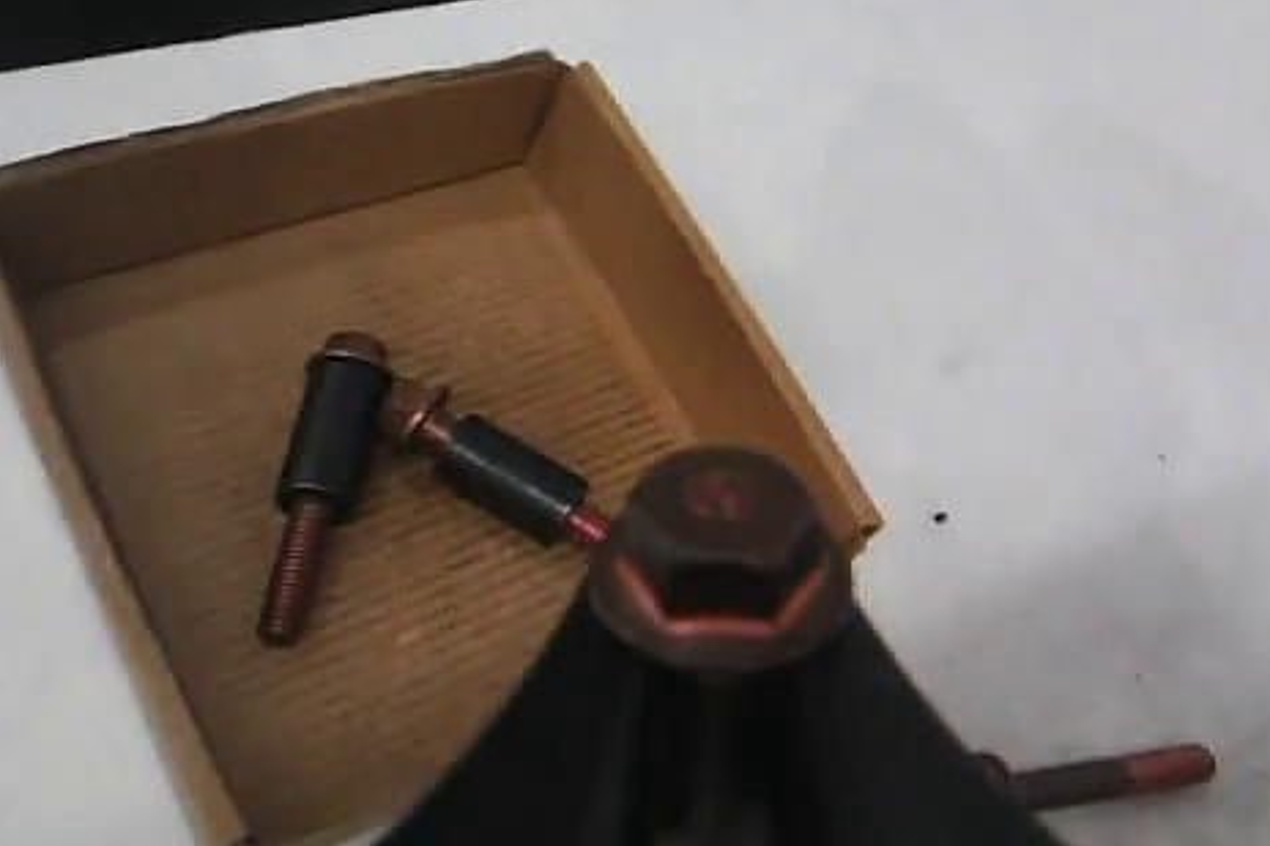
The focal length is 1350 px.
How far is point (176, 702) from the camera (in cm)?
24.5
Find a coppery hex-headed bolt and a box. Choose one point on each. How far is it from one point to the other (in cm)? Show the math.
Coppery hex-headed bolt: pixel (718, 573), depth ≈ 9.5 cm
Box: pixel (483, 217), depth ≈ 37.6 cm
Gap in the image plane ≈ 7.6 cm
Depth gap = 37.6 − 9.5 = 28.1 cm
Total distance = √(gap in the image plane² + depth gap²) = √(7.6² + 28.1²) = 29.1 cm
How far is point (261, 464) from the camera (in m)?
0.317
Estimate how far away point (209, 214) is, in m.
0.337
